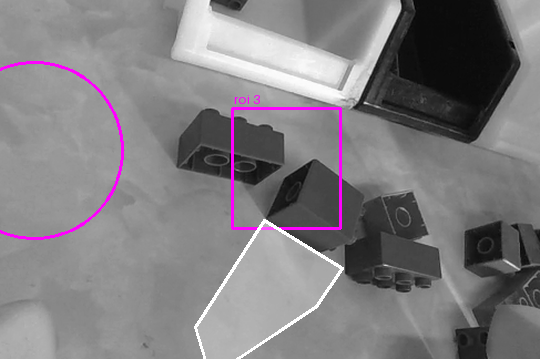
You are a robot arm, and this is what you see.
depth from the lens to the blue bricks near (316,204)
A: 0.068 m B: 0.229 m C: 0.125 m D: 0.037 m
B
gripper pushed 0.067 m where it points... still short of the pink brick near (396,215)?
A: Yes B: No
A
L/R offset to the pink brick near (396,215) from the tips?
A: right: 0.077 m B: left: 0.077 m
A
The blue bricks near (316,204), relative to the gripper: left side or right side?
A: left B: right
B
